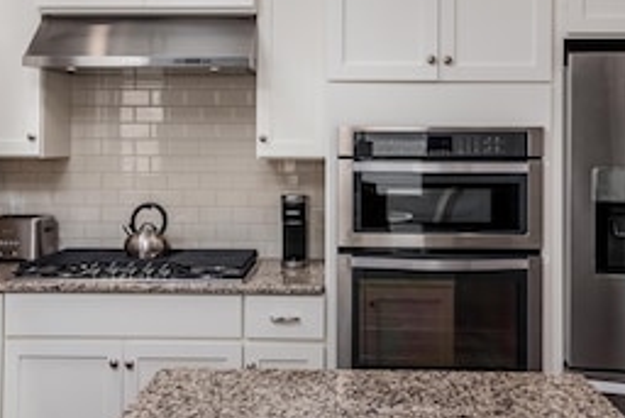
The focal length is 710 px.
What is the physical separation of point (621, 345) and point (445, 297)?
629mm

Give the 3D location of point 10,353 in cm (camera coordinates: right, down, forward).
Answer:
(-113, 53, 281)

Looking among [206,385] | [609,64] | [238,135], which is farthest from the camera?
[238,135]

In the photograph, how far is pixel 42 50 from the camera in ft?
9.32

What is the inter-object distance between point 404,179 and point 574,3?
90cm

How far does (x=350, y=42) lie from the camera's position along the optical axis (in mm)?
2615

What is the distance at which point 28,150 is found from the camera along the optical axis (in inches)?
121

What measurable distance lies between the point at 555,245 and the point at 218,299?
1.26 meters

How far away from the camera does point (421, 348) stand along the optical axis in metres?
2.63

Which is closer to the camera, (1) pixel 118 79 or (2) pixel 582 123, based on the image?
(2) pixel 582 123

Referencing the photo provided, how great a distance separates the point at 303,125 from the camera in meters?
2.95

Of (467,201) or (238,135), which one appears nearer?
(467,201)

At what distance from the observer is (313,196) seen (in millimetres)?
3259

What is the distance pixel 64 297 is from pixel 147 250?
467mm

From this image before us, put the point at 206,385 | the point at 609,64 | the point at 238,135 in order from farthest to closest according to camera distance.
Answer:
the point at 238,135
the point at 609,64
the point at 206,385

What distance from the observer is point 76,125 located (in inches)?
131

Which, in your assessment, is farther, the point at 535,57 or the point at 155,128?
the point at 155,128

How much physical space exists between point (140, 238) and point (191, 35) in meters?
0.93

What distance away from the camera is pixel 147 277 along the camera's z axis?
281 cm

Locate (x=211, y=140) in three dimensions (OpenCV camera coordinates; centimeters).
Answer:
(-46, -33, 329)

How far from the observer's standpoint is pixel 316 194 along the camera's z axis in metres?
3.26

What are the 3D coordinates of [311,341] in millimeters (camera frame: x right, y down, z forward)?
(0, 482, 2757)

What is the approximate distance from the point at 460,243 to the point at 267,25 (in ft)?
3.87
